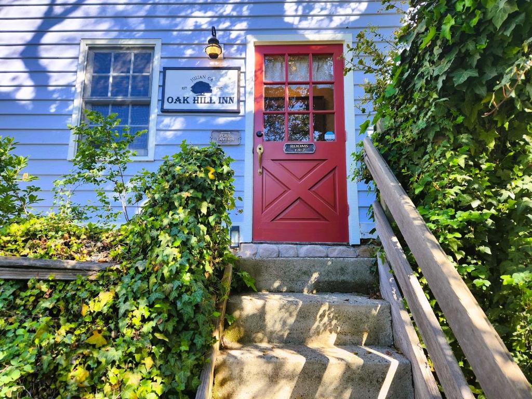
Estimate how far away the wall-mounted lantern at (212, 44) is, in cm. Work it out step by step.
Endpoints: (211, 27), (221, 55)
Actual size ≈ 32.1 cm
Size in the image = √((221 − 211)² + (55 − 27)²) = 30 px
Focal length ≈ 290 px
Depth = focal length × actual size / size in the image = 290 × 32.1 / 30 = 310.3 cm
